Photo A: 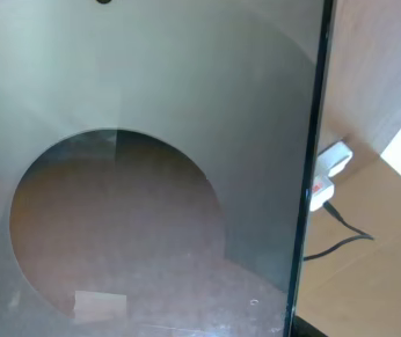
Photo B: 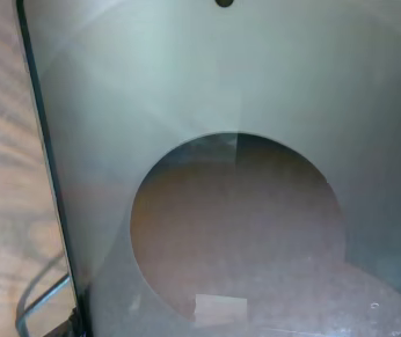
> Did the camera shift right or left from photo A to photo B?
left
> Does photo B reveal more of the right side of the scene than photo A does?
no
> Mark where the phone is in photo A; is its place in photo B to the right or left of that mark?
right
